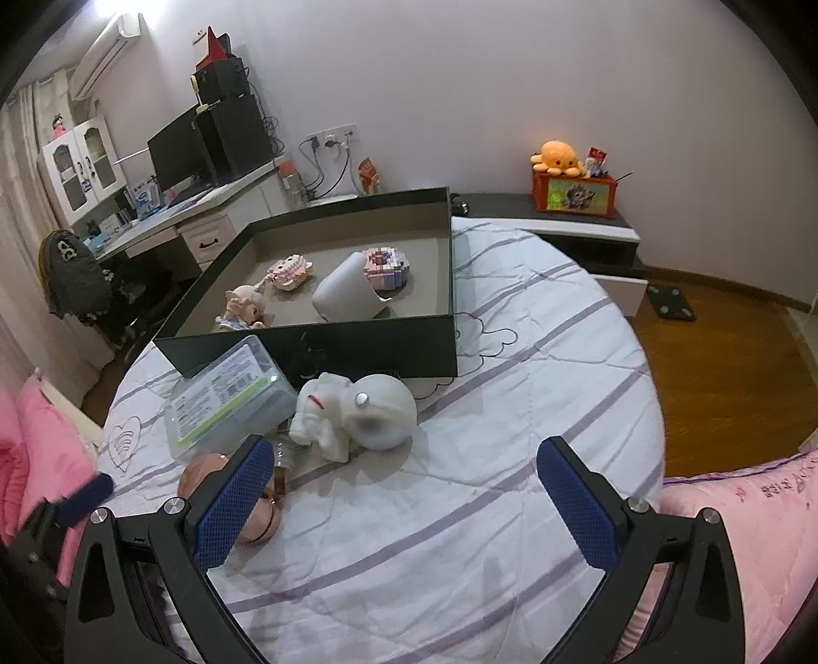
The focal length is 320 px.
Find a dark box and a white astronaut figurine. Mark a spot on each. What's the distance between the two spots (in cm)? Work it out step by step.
Dark box: pixel (410, 339), depth ≈ 19.6 cm
White astronaut figurine: pixel (373, 411), depth ≈ 16.1 cm
Offset across the image ≈ 4.3 cm
Depth offset = 19.6 - 16.1 = 3.5 cm
Total distance = √(offset across the image² + depth offset²) = √(4.3² + 3.5²) = 5.5 cm
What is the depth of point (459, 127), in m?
1.054
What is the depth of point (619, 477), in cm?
14.1
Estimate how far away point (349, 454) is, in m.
0.190
